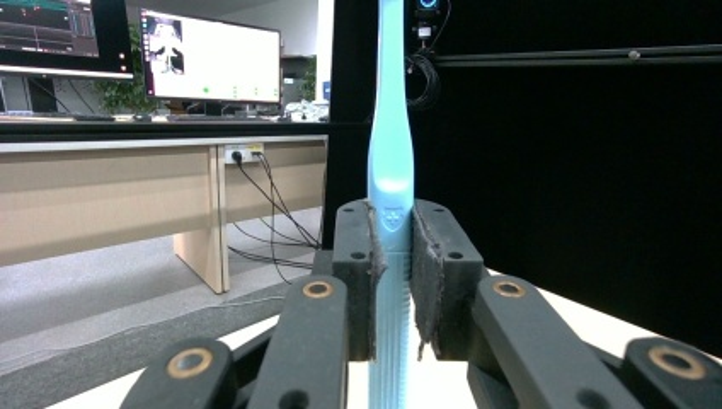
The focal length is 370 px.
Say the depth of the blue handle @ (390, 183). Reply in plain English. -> The camera is 0.3ft from the blue handle @ (390, 183).
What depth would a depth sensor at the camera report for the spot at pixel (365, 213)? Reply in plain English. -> That's 0.3ft.
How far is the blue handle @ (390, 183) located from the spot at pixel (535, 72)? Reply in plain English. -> approx 3.6ft
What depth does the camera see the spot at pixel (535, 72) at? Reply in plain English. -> It's about 3.4ft away.
